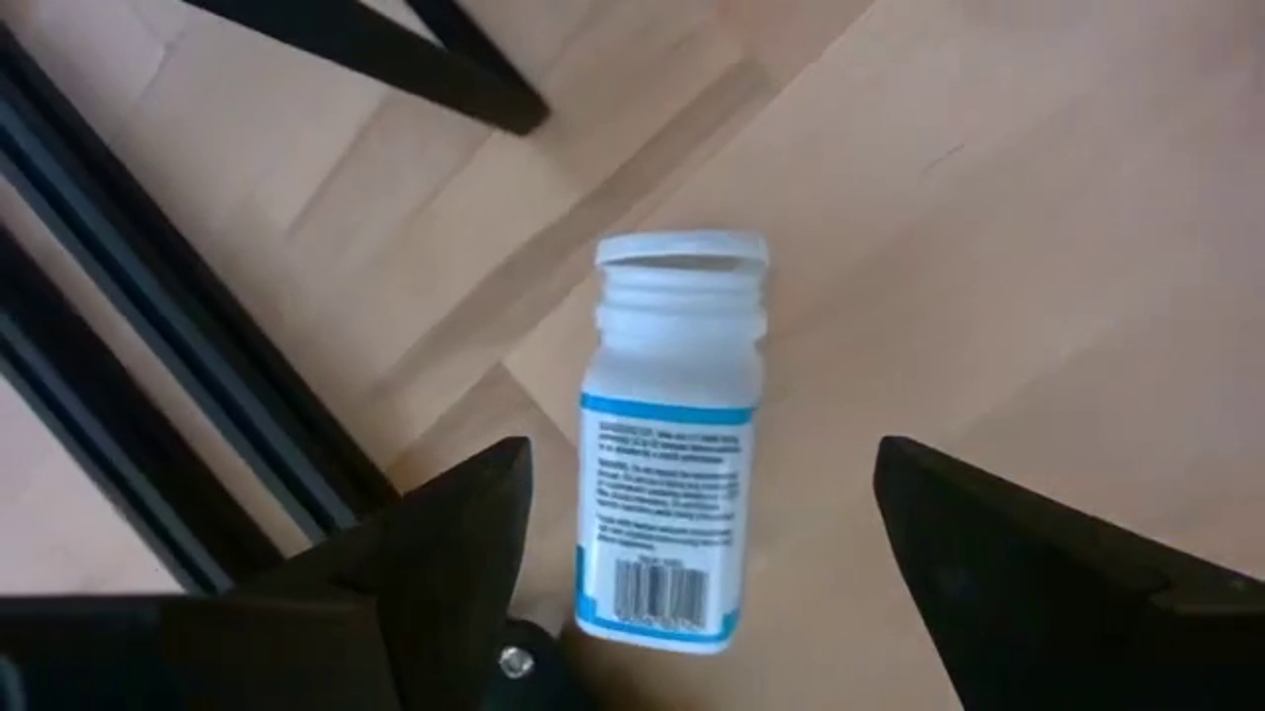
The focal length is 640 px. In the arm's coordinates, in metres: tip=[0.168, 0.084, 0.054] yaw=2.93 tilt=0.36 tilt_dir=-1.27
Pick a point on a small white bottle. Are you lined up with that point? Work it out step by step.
Small white bottle: at (674, 378)
Going straight down, the gripper lands at: (698, 470)
Offset right in the image: about -0.004 m
Offset up in the image: about 0.015 m
Image right, in the arm's axes = (cos(yaw), sin(yaw)) = (cos(2.93), sin(2.93)) = (-0.978, 0.210)
Image up, in the arm's axes = (-sin(yaw), cos(yaw)) = (-0.210, -0.978)
Move = offset right * image right + offset up * image up = -0.004 * (-0.978, 0.210) + 0.015 * (-0.210, -0.978) = (0.001, -0.016) m
New position = tip + move = (0.168, 0.084) + (0.001, -0.016) = (0.169, 0.068) m
Distance to move = sqrt(0.001^2 + (-0.016)^2) = 0.016 m
Lined up (within 0.02 m)? 0.016 < 0.02, so yes
